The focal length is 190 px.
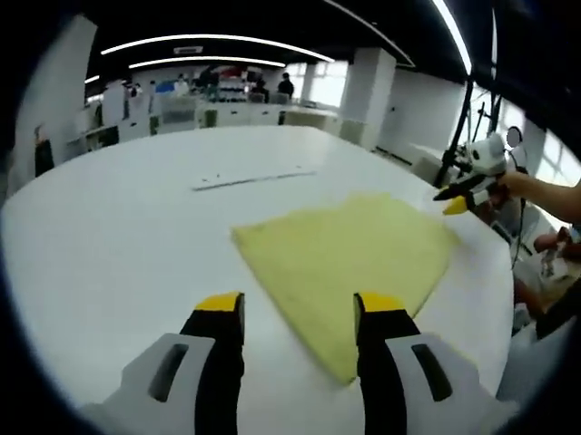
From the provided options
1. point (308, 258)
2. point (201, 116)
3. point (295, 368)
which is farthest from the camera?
point (201, 116)

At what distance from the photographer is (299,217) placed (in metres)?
0.294

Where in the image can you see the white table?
[109, 245]

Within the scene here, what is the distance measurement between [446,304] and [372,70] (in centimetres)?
469.5

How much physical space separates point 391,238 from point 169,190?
0.400 meters

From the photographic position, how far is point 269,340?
0.140 metres

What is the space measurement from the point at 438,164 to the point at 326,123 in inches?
71.24

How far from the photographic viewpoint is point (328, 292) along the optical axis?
0.620 ft

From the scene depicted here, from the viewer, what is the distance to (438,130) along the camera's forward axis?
3.335 m

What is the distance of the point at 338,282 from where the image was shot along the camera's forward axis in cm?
20.1

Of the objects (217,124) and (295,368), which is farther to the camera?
(217,124)

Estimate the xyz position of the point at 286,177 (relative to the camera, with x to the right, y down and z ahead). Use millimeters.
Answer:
(-27, -78, 415)

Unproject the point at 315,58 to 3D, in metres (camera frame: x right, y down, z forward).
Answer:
(0.539, -4.991, 4.736)

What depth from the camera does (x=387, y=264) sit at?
0.773 feet

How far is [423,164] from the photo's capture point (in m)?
1.793

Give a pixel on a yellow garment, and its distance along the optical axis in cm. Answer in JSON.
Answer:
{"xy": [349, 249], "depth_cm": 25.0}

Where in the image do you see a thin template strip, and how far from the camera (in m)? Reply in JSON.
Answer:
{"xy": [250, 179], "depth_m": 0.377}

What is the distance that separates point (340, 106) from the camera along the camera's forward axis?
4221mm

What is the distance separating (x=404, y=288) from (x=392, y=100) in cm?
543.8

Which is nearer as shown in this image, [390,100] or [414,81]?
[414,81]
